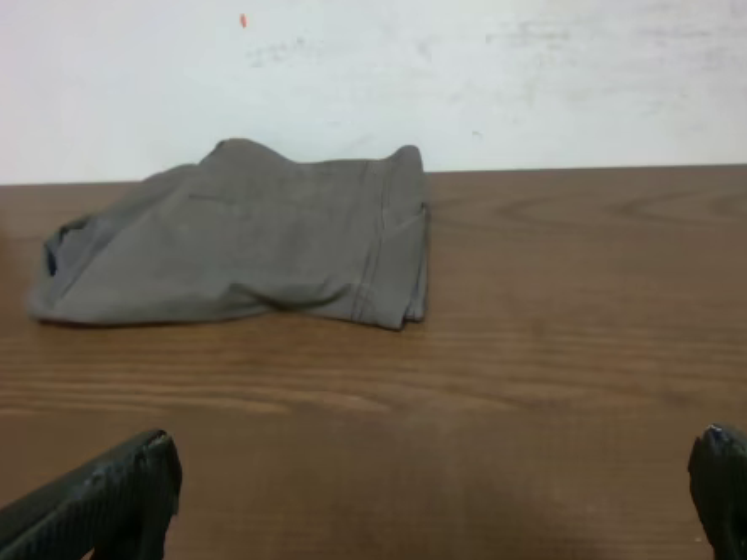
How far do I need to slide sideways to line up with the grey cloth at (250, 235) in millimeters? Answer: left by 149 mm
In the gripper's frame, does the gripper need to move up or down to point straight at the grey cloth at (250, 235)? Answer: down
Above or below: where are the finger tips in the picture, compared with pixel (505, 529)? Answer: above
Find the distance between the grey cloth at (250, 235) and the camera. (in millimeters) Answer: around 440 mm
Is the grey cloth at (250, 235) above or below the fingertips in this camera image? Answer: above
